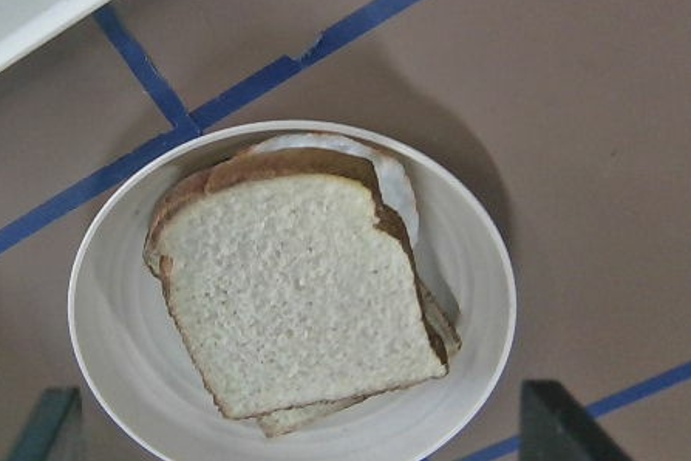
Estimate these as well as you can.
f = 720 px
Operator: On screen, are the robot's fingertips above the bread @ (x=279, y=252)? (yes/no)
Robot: No.
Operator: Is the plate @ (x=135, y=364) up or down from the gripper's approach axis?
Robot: down
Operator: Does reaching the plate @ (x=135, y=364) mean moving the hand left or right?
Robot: left
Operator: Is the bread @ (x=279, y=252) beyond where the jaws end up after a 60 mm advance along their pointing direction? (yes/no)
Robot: Yes.
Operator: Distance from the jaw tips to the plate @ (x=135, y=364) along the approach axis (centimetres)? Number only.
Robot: 19
